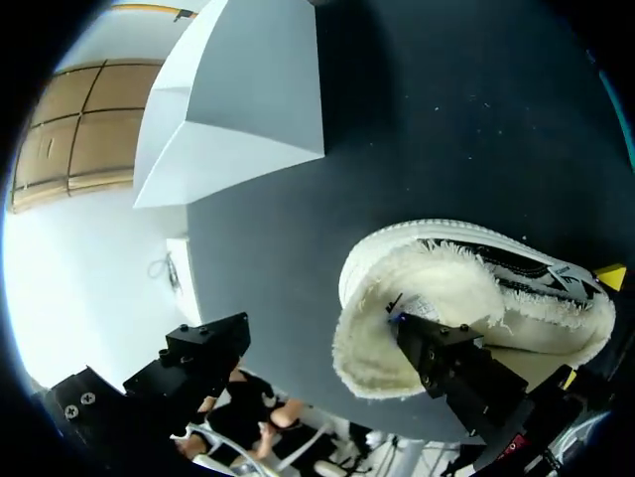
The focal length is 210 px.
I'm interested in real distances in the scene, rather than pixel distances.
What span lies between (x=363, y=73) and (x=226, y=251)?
32.2 centimetres

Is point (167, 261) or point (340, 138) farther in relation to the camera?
point (167, 261)

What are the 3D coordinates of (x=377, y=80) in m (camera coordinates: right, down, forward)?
(0.053, -0.160, 0.155)

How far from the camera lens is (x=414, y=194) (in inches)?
6.31

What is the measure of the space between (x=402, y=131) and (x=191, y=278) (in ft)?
3.093

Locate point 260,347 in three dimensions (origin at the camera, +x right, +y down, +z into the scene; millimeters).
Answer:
(-108, 176, 317)

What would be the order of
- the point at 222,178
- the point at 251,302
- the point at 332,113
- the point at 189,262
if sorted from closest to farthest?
the point at 332,113 → the point at 222,178 → the point at 251,302 → the point at 189,262

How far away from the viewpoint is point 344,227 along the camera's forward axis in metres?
0.201

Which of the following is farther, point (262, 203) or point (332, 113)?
point (262, 203)

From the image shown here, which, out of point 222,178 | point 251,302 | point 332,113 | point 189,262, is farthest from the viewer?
point 189,262

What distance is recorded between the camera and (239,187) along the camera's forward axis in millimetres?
280

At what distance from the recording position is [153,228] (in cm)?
91.8

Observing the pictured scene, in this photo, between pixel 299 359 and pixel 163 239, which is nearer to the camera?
pixel 299 359

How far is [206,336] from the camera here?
0.231 ft

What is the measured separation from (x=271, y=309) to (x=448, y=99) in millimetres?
323

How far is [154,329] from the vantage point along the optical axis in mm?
912

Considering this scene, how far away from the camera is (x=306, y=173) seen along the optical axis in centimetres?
21.6

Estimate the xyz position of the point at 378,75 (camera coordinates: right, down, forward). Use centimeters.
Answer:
(5.5, -16.8, 15.3)

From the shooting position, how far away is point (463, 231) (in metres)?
0.117

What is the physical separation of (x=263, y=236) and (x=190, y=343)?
8.37 inches

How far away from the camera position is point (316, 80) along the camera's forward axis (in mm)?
184

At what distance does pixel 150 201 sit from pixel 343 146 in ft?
1.112

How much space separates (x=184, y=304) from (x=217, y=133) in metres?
1.166
